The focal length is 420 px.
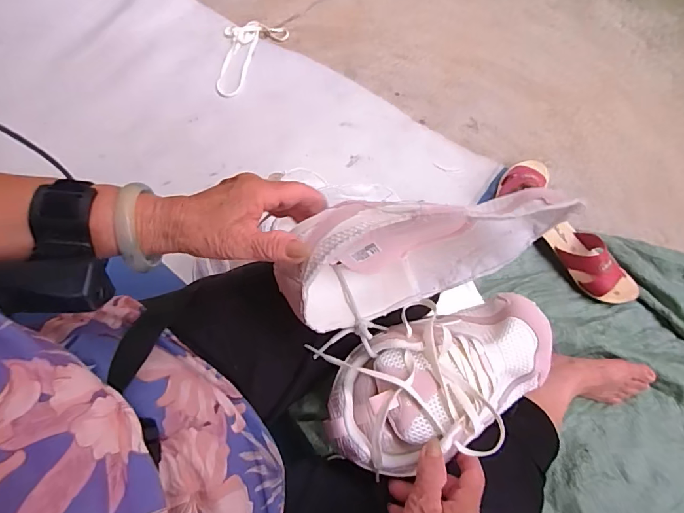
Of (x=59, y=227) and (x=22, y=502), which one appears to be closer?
(x=22, y=502)

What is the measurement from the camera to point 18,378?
20.2 cm

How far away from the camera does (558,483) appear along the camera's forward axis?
67.9 cm

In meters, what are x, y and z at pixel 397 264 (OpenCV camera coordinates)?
(0.054, 0.008, 0.412)

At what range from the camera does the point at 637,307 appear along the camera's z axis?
0.796m

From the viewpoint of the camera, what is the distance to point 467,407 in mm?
373

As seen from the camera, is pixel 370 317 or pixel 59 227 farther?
pixel 370 317

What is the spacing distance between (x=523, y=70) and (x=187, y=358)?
1.020 m

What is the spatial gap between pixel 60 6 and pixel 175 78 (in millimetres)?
421

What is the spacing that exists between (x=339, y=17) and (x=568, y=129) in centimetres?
63.1

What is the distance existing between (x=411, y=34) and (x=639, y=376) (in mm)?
901

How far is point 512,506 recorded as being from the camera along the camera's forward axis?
1.410 feet

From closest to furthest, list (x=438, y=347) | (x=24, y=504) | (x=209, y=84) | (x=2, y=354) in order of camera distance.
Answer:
(x=24, y=504) → (x=2, y=354) → (x=438, y=347) → (x=209, y=84)

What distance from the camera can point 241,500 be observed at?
12.34 inches

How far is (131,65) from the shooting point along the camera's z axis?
3.445 feet

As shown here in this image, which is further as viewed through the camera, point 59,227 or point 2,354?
point 59,227

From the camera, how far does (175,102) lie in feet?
3.282

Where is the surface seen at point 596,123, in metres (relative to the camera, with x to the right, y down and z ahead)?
(0.585, -0.304, 0.962)

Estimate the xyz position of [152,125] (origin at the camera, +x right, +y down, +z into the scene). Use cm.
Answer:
(-43.0, -29.7, 97.3)

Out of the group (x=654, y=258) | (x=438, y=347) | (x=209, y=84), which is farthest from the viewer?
(x=209, y=84)

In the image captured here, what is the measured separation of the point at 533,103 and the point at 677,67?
385 millimetres

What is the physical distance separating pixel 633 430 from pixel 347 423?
0.615m

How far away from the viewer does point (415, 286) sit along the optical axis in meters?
0.413
